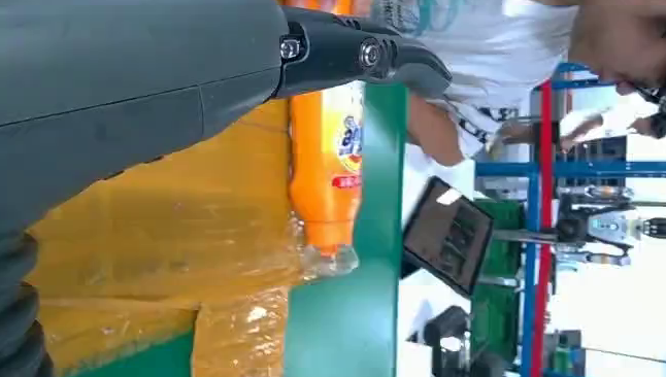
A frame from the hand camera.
What's the depth of point <185, 231> in this frame? Use inches.
=> 14 inches
What's the depth of point <64, 279> in this frame? Use inches.
=> 11 inches
What's the depth of point <48, 253> in this frame? Use inches.
=> 11 inches
What's the depth of point <311, 242> in this frame? Use inches.
=> 18 inches
What's the depth of point <339, 167> in this frame? Use inches.
=> 17 inches
What's the depth of point <309, 277> in this frame? Use inches.
=> 20 inches
If I'm looking through this camera, how far away is point <312, 167>? Use inches.
=> 17 inches
